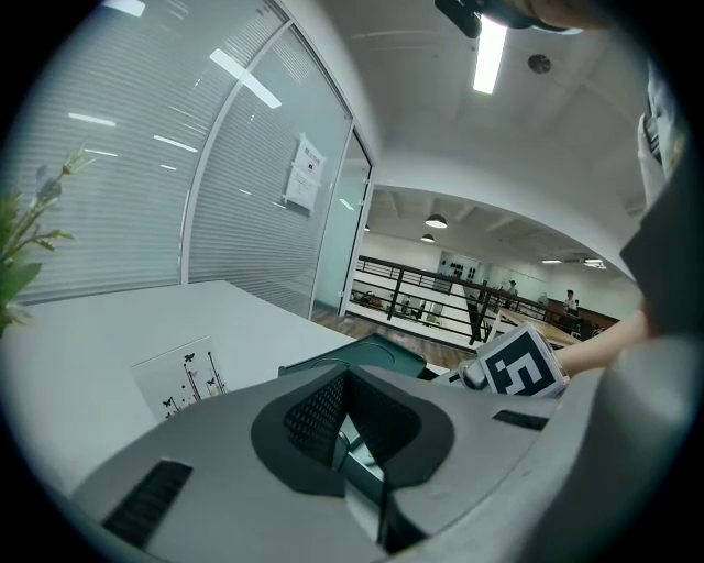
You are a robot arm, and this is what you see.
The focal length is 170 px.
Of point (339, 266) and point (469, 234), the shallower in depth is point (339, 266).
In this image, the depth of point (364, 276) is roughly 3.15 meters.
The vector from point (364, 276) to point (416, 131) has a length of 2.73 meters.
Of point (339, 317) and point (418, 247), the one farther from the camera is point (418, 247).
